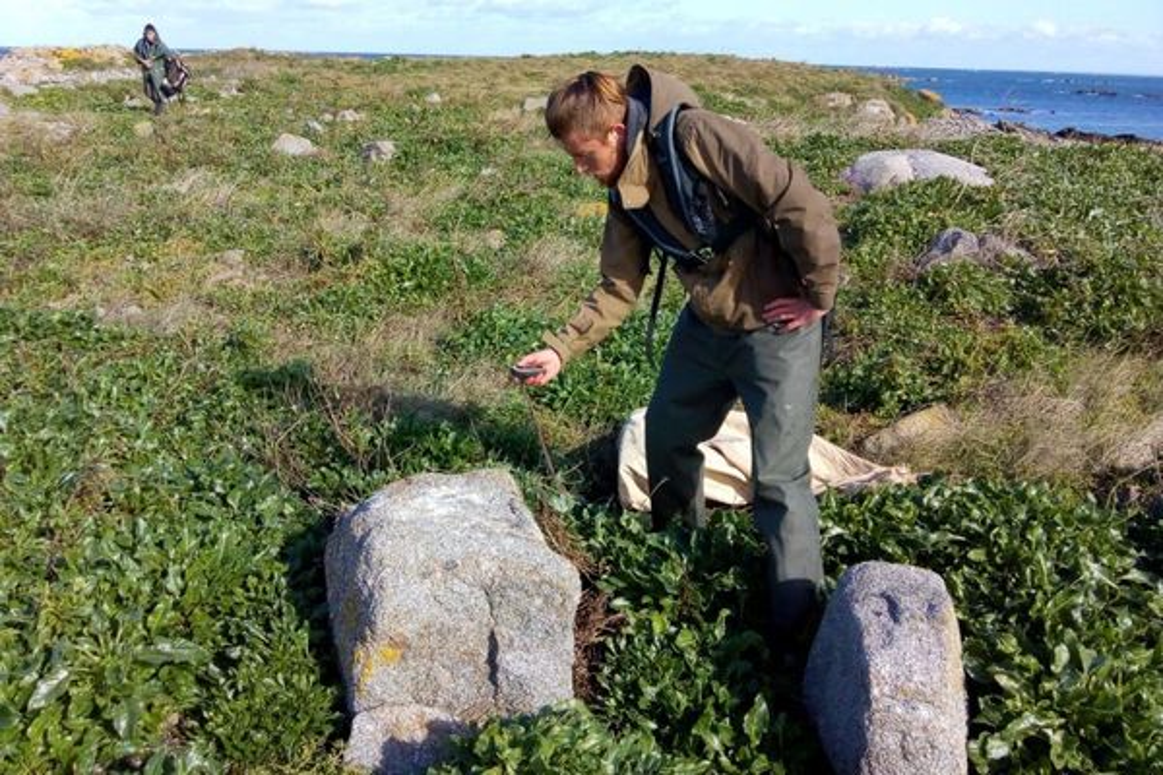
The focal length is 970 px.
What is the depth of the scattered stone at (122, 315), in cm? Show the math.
Opposite edges: (94, 314), (144, 314)
Real span ≈ 37.2 cm
Span in the image = 144 − 94 = 50 px
Distance from the camera = focal length × real span / span in the image = 970 × 37.2 / 50 = 721.7 cm
